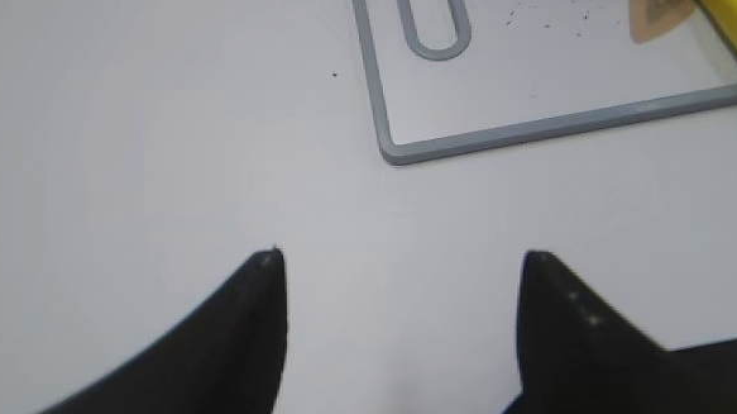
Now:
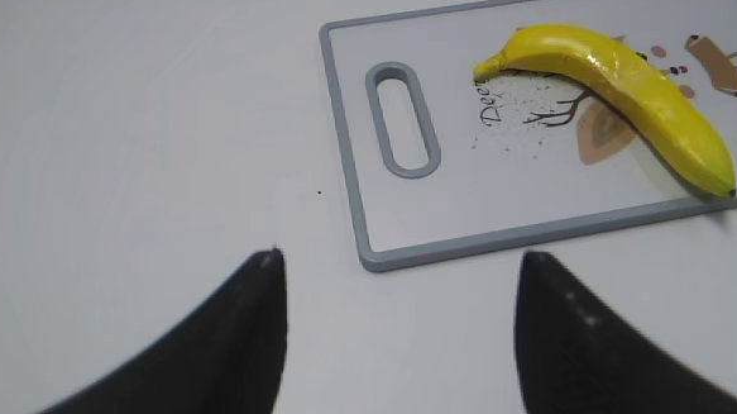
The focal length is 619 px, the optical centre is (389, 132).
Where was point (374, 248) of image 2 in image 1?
[396, 140]
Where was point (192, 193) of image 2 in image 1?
[197, 73]
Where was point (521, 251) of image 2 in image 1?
[556, 142]
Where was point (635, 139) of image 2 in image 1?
[695, 12]
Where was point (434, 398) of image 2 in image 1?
[458, 296]
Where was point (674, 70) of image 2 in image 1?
out of view
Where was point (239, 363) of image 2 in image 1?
on the gripper
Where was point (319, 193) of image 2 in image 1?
[334, 75]
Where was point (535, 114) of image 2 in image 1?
out of view
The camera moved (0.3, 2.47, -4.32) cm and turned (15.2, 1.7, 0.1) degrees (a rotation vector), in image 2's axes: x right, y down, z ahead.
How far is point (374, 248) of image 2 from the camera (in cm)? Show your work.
Same point in image 1: (396, 140)
Lens distortion: small
With the camera's turn undone = (396, 140) rotated by (-15.2, -1.7, -0.1) degrees = (378, 309)
Disparity in y = 309 - 248 = 61 px
Pixels from centre = 309 - 132 = 177 px
Depth = (focal length * move down - pixels from centre * move ahead) / disparity = (619 * 2.47 - 177 * (-4.32)) / 61 = (1528.93 - (-764.64)) / 61 = 2293.57 / 61 = 37.6 cm
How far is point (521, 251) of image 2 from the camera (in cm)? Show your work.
Same point in image 1: (556, 142)
Lens distortion: small
With the camera's turn undone = (556, 142) rotated by (-15.2, -1.7, -0.1) degrees = (543, 310)
Disparity in y = 310 - 251 = 59 px
Pixels from centre = 310 - 132 = 178 px
Depth = (focal length * move down - pixels from centre * move ahead) / disparity = (619 * 2.47 - 178 * (-4.32)) / 59 = (1528.93 - (-768.96)) / 59 = 2297.89 / 59 = 38.9 cm
